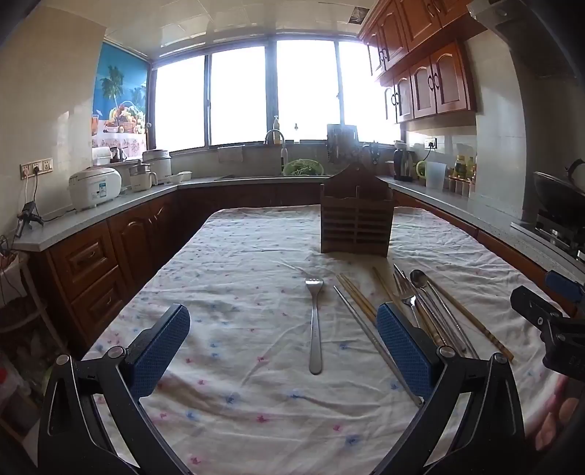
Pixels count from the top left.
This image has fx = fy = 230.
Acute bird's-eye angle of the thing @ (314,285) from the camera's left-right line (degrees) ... 84
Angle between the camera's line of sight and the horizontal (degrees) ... 21
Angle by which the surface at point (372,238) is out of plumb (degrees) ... 0
